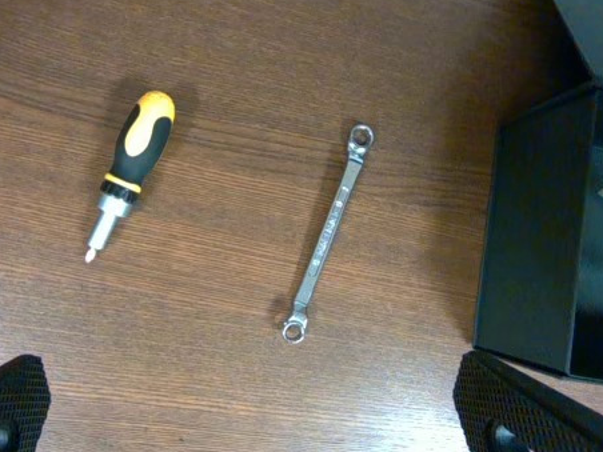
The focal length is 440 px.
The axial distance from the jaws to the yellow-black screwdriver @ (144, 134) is 20 centimetres.
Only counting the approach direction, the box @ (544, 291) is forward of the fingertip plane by 16 centimetres.
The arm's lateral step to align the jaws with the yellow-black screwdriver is 7 centimetres to the left.
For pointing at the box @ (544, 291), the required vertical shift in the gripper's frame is down.
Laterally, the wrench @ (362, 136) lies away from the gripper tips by 8 centimetres to the right.
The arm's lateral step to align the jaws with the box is 19 centimetres to the right.
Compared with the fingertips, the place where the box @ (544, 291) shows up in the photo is higher.
